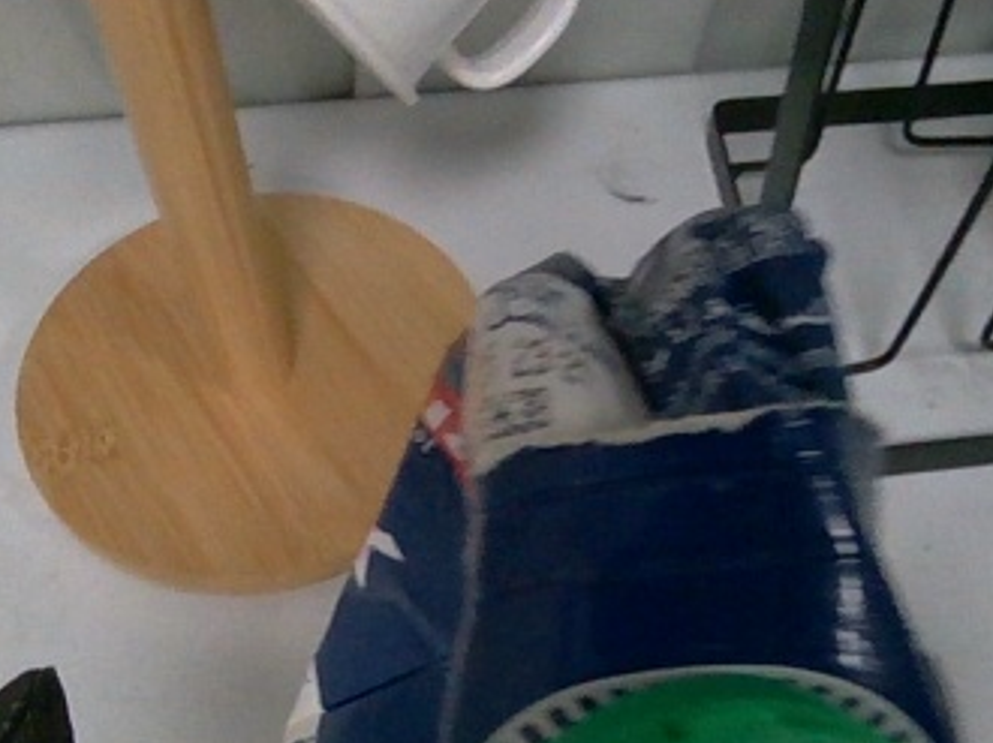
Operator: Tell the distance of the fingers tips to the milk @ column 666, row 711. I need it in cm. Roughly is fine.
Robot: 5 cm
